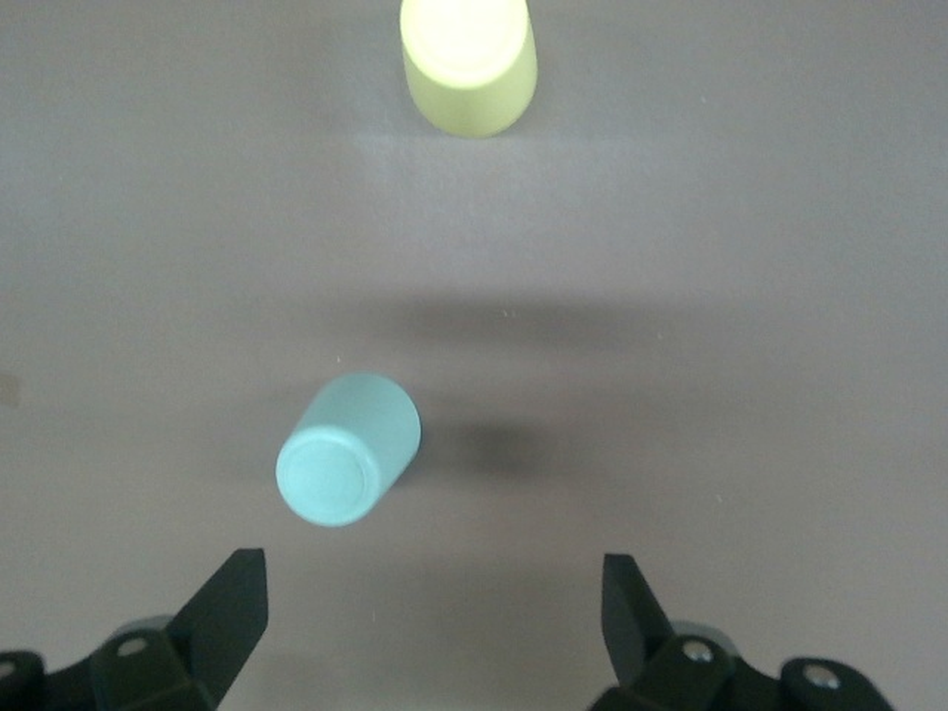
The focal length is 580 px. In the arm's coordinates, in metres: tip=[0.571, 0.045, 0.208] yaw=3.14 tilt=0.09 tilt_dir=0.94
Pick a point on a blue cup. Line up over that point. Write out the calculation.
Blue cup: at (353, 443)
Going straight down, the gripper lands at: (475, 390)
Offset right in the picture ≈ -0.059 m
Offset up in the picture ≈ -0.009 m
Picture right, in the arm's axes = (cos(yaw), sin(yaw)) = (cos(3.14), sin(3.14)) = (-1.000, 0.002)
Picture up, in the arm's axes = (-sin(yaw), cos(yaw)) = (-0.002, -1.000)
Move = offset right · picture right + offset up · picture up = -0.059 · (-1.000, 0.002) + (-0.009) · (-0.002, -1.000) = (0.059, 0.009) m
Goal = tip + move = (0.571, 0.045) + (0.059, 0.009) = (0.630, 0.054) m
Distance to move = √(0.059² + 0.009²) = 0.060 m
Lined up before the move (within 0.02 m)? 0.060 ≥ 0.02, so no
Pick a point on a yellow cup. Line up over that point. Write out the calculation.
Yellow cup: at (468, 51)
Going straight down, the gripper lands at: (475, 390)
Offset right in the picture ≈ 0.005 m
Offset up in the picture ≈ 0.174 m
Picture right, in the arm's axes = (cos(yaw), sin(yaw)) = (cos(3.14), sin(3.14)) = (-1.000, 0.002)
Picture up, in the arm's axes = (-sin(yaw), cos(yaw)) = (-0.002, -1.000)
Move = offset right · picture right + offset up · picture up = 0.005 · (-1.000, 0.002) + 0.174 · (-0.002, -1.000) = (-0.005, -0.174) m
Goal = tip + move = (0.571, 0.045) + (-0.005, -0.174) = (0.566, -0.129) m
Distance to move = √((-0.005)² + (-0.174)²) = 0.174 m
Lined up before the move (within 0.02 m)? 0.174 ≥ 0.02, so no
